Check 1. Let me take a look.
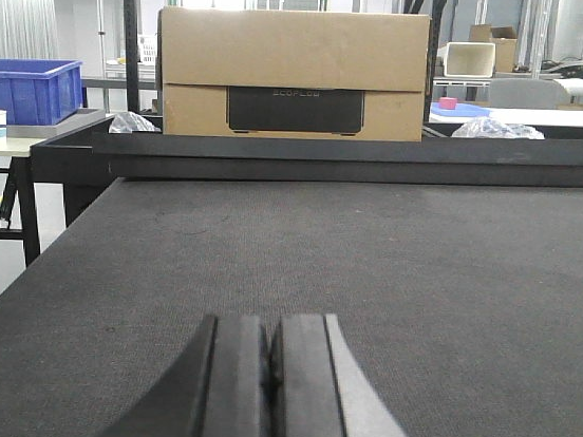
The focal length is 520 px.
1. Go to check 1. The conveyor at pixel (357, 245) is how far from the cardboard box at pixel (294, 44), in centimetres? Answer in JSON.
{"answer_cm": 39.2}
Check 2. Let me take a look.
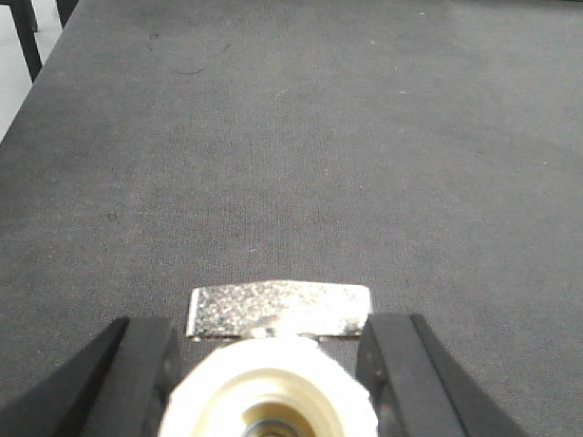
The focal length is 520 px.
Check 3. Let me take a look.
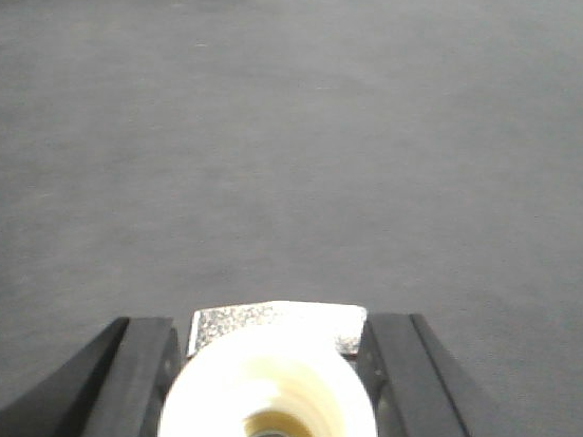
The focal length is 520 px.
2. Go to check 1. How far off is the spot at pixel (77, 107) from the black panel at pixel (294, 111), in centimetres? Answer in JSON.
{"answer_cm": 88.9}
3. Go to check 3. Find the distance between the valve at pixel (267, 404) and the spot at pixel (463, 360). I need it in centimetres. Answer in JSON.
{"answer_cm": 30.9}
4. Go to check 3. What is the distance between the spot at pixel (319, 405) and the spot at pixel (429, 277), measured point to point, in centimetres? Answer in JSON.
{"answer_cm": 34.2}
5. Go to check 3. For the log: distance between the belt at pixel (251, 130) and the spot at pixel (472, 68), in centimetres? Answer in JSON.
{"answer_cm": 31.6}
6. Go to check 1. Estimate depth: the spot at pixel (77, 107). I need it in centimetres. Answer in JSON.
{"answer_cm": 148.7}
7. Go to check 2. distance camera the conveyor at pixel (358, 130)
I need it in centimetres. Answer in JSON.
{"answer_cm": 56.5}
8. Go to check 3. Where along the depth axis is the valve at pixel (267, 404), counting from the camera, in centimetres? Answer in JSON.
{"answer_cm": 11.7}
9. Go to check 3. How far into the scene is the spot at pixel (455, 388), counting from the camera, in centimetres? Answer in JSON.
{"answer_cm": 9.3}
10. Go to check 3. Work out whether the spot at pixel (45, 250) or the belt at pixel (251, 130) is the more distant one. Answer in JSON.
{"answer": "belt at pixel (251, 130)"}
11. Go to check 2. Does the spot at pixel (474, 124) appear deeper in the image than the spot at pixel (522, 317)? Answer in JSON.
{"answer": true}
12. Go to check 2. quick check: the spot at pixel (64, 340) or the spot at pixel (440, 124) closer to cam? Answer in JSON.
{"answer": "spot at pixel (64, 340)"}
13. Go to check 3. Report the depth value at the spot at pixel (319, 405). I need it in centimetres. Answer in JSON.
{"answer_cm": 11.4}
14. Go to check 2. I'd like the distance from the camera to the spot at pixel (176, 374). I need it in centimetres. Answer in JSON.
{"answer_cm": 11.1}
